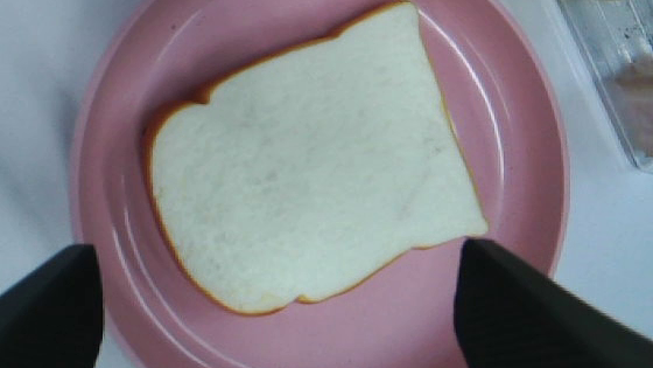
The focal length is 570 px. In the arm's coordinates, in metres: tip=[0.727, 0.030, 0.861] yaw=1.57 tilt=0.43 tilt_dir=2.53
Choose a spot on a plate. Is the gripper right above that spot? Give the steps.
Plate: at (366, 361)
Spot straight below the gripper: (202, 209)
Offset right in the picture: about 0.078 m
Offset up in the picture: about -0.073 m
Picture right, in the arm's axes = (cos(yaw), sin(yaw)) = (cos(1.57), sin(1.57)) = (0.001, 1.000)
Picture up, in the arm's axes = (-sin(yaw), cos(yaw)) = (-1.000, 0.001)
Move = offset right * picture right + offset up * picture up = 0.078 * (0.001, 1.000) + (-0.073) * (-1.000, 0.001) = (0.073, 0.078) m
Goal = tip + move = (0.727, 0.030) + (0.073, 0.078) = (0.800, 0.108) m
Length of the move = sqrt(0.073^2 + 0.078^2) = 0.107 m
Lined up (within 0.02 m)? 0.107 >= 0.02, so no
